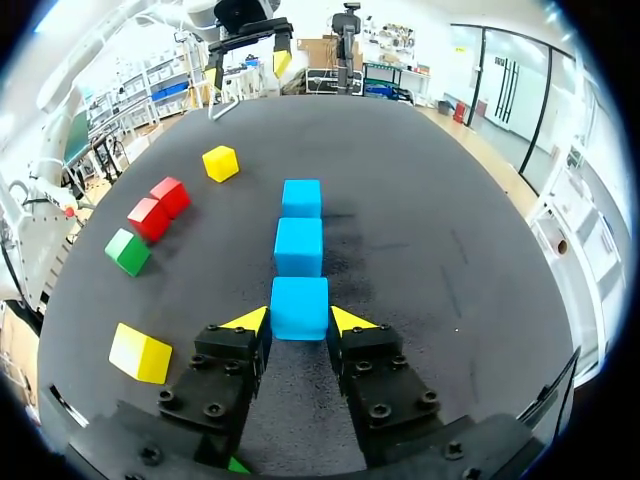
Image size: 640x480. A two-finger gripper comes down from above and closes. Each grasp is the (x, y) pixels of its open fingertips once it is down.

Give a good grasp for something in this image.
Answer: [[127, 233], [186, 214]]

